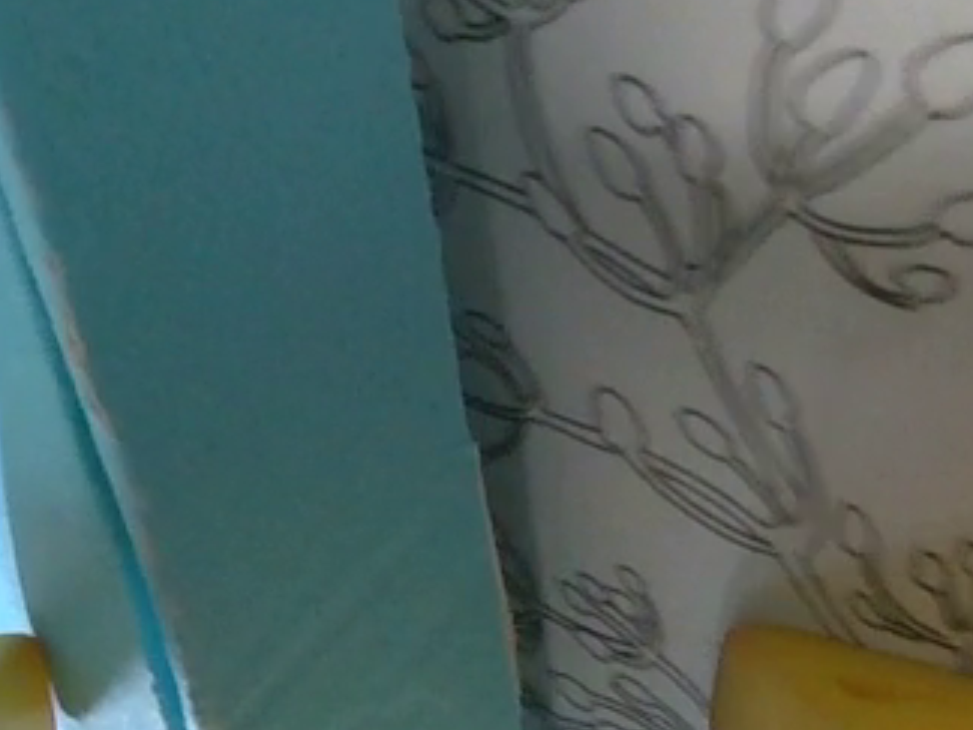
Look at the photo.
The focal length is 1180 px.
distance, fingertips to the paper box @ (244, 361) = 3.6 cm
